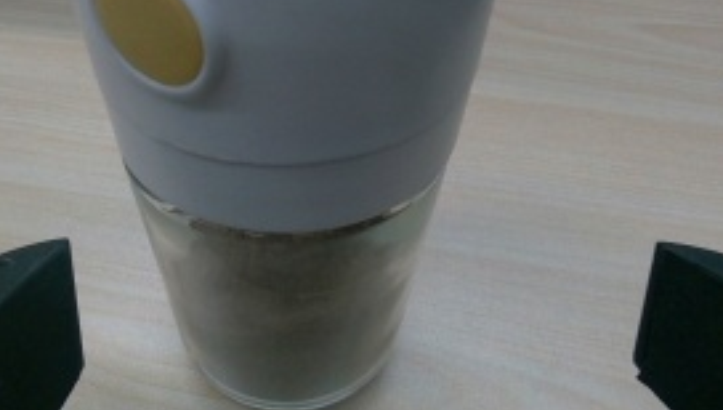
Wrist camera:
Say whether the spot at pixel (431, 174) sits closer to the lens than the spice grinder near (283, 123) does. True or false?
False.
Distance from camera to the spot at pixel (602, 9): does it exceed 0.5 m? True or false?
False.
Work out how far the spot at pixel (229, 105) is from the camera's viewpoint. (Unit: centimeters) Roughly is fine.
Relative to the camera, the spot at pixel (229, 105) sits at a depth of 7 cm.
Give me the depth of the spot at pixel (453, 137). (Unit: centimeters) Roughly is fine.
The range from the camera to the spot at pixel (453, 137) is 9 cm.
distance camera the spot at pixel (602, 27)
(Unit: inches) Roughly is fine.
Measured from the camera, the spot at pixel (602, 27) is 11 in away.
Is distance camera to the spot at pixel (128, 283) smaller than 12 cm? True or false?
False.
